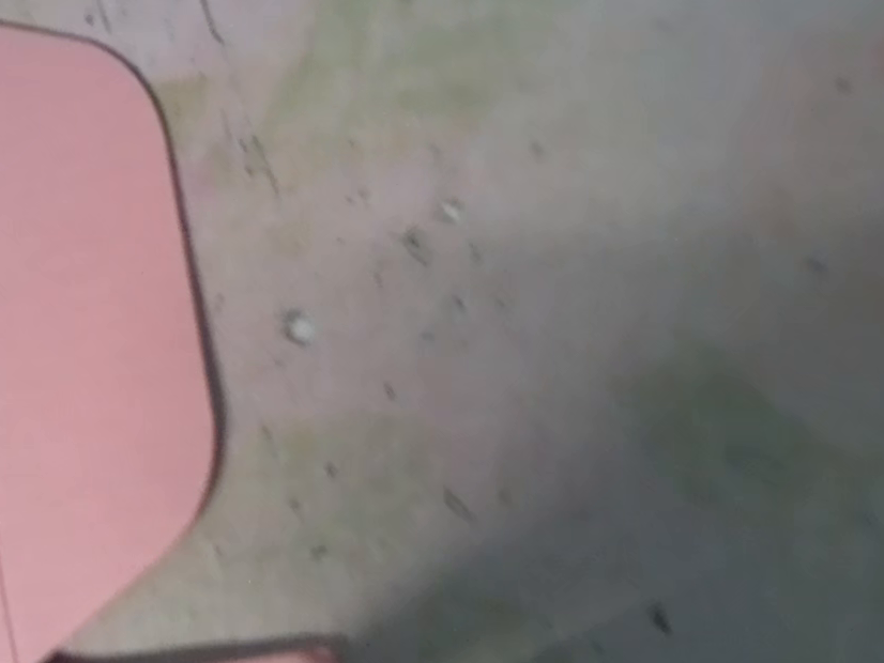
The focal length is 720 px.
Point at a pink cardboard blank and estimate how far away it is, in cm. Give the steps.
Position in the image: (74, 275)
Edge pixels: (35, 33), (122, 588)
Apparent size = √((122 - 35)² + (588 - 33)²) = 562 px
Actual size ≈ 8.1 cm
Distance = focal length × actual size / apparent size = 720 × 8.1 / 562 = 10.4 cm
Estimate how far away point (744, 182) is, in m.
0.087
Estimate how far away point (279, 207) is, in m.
0.102
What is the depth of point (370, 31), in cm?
9.8
